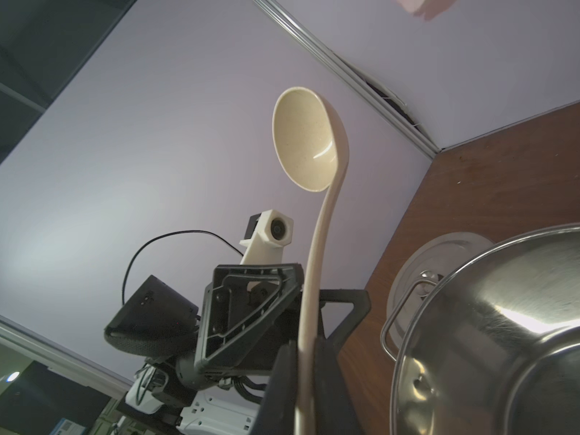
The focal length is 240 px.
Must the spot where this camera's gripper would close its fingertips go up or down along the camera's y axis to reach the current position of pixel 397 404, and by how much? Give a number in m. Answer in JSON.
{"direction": "down", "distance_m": 0.115}

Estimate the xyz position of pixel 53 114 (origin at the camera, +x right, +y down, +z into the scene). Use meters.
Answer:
(-0.593, -0.239, 0.616)

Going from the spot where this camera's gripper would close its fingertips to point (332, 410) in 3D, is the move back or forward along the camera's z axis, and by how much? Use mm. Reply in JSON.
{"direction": "back", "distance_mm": 33}

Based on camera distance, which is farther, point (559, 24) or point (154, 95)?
point (154, 95)

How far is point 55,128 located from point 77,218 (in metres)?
0.22

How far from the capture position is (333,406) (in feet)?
0.20

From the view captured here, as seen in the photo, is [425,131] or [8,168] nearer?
[8,168]

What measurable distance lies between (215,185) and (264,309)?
574 millimetres

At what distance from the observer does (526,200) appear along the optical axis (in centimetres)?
40.7

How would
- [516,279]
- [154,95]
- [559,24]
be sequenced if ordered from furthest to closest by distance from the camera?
[154,95], [559,24], [516,279]

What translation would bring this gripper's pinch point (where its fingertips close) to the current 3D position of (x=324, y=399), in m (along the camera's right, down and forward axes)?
(0.003, -0.006, -0.030)

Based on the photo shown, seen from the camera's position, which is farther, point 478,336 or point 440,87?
point 440,87

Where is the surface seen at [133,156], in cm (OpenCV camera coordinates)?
(-41.5, -15.0, 65.1)

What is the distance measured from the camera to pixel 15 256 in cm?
58.2

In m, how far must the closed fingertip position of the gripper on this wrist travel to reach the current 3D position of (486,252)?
0.22

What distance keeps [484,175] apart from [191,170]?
0.71 m

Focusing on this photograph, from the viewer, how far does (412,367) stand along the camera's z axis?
0.818 feet

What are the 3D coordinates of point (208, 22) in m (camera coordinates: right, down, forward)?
(-0.235, -0.527, 0.710)

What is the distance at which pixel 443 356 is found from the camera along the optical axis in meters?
0.26

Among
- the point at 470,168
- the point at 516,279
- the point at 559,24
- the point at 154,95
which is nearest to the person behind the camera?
the point at 516,279

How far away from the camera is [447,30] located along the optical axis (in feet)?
1.72

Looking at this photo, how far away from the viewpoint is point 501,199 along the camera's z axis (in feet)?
1.49

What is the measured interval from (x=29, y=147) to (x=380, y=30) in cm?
91.1

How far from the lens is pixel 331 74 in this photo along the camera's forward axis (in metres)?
0.79

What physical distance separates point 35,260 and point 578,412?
3.174 ft

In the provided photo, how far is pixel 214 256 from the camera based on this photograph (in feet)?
2.23

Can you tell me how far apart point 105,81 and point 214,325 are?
752mm
